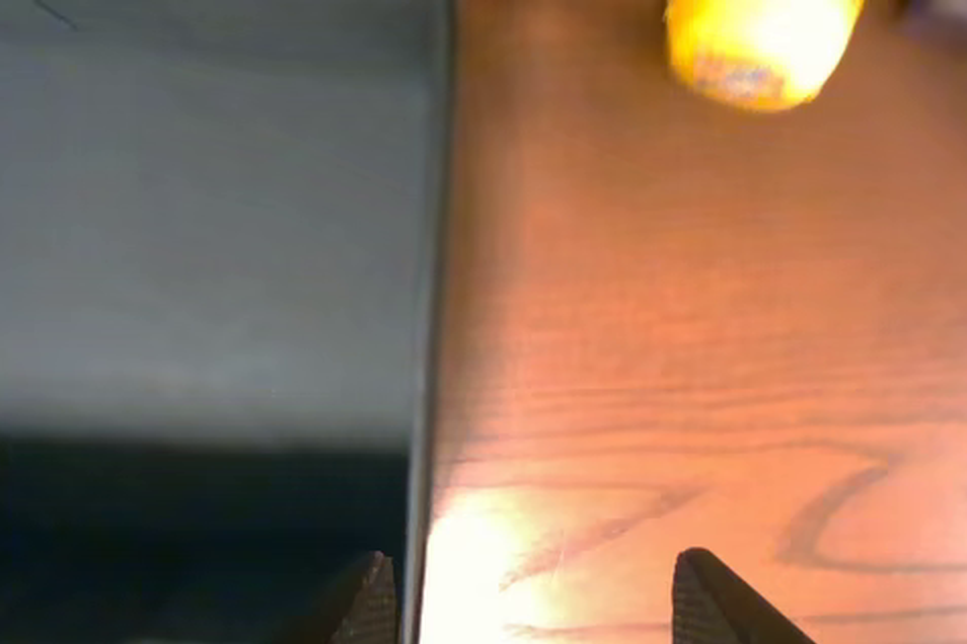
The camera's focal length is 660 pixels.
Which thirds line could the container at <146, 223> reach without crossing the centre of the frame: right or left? left
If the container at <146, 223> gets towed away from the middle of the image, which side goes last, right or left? right
